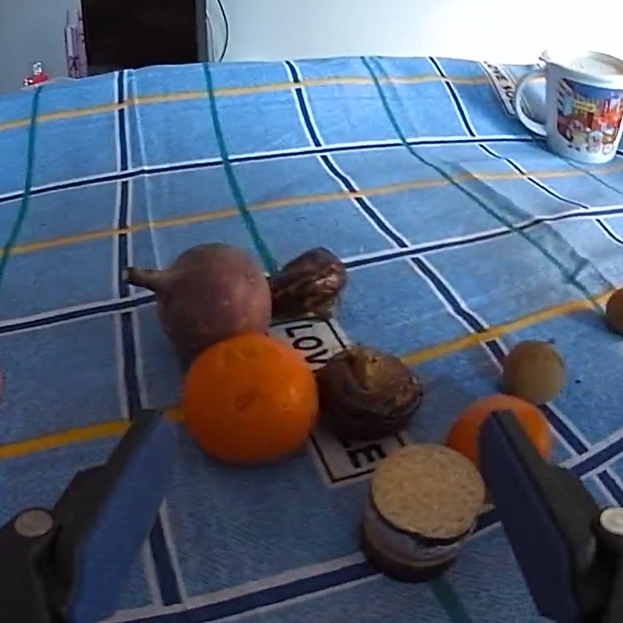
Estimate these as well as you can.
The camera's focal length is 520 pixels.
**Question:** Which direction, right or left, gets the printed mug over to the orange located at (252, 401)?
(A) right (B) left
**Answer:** (B)

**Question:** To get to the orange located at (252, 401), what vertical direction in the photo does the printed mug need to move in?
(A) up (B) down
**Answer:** (B)

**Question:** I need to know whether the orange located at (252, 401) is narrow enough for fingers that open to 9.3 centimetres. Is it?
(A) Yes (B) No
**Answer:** (A)

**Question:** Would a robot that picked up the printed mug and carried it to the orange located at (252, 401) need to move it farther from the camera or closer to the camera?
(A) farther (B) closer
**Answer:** (B)

